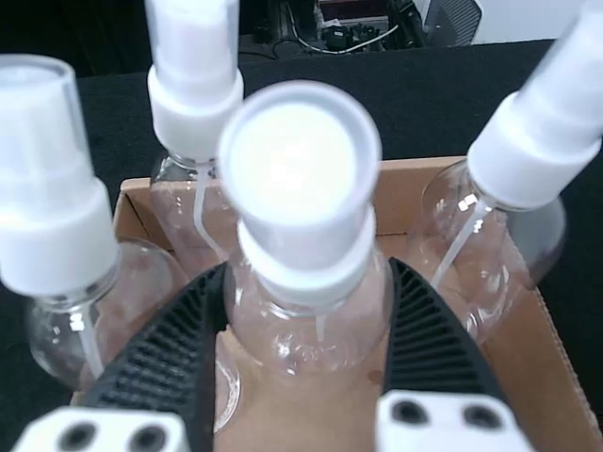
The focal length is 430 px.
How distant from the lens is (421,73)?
11.72 inches

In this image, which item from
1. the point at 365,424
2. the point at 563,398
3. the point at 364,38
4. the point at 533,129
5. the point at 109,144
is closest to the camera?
the point at 533,129

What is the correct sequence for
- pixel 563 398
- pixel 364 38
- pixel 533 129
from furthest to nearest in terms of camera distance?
pixel 364 38 → pixel 563 398 → pixel 533 129

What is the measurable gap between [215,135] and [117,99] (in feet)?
0.724

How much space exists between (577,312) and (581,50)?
163mm

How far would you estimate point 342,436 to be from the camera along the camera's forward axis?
17.2cm

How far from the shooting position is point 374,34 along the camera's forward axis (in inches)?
65.26

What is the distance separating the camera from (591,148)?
91mm

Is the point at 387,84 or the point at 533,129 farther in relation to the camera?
the point at 387,84

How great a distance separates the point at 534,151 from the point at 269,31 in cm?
176.4

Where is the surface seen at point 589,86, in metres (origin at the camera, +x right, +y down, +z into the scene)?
(0.054, -0.025, 0.079)

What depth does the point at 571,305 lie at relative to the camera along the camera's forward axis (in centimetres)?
20.2

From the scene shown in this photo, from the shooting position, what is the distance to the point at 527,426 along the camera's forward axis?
6.18 inches

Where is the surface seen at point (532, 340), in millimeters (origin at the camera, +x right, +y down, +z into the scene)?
(83, 42, 151)

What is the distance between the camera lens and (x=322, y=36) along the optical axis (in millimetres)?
1681

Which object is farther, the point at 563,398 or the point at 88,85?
the point at 88,85

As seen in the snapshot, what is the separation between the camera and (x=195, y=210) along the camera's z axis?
0.127 metres

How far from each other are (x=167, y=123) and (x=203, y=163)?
15 millimetres

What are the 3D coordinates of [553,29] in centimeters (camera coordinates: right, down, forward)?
(50.5, -37.6, 84.1)

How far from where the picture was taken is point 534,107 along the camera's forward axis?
0.292 ft

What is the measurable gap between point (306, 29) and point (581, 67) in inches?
69.60

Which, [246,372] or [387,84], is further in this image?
[387,84]

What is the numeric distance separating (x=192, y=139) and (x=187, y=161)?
11 millimetres
